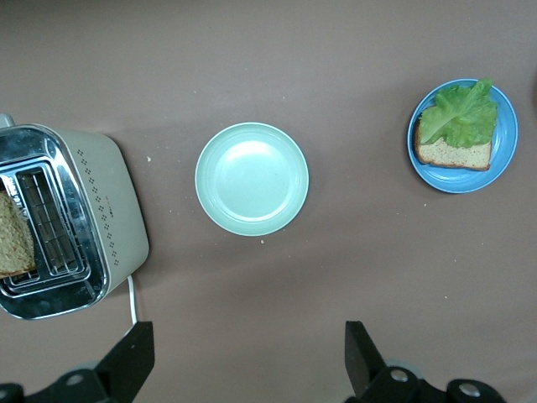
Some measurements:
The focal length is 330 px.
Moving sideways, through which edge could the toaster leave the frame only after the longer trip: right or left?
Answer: right
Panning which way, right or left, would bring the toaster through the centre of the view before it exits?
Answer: left
